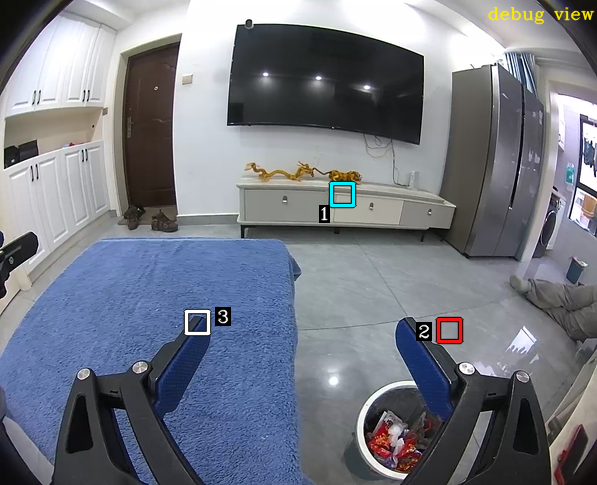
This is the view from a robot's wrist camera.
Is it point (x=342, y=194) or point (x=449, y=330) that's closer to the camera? point (x=449, y=330)
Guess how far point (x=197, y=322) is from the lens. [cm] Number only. 10.3
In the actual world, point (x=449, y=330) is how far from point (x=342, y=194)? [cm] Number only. 113.5
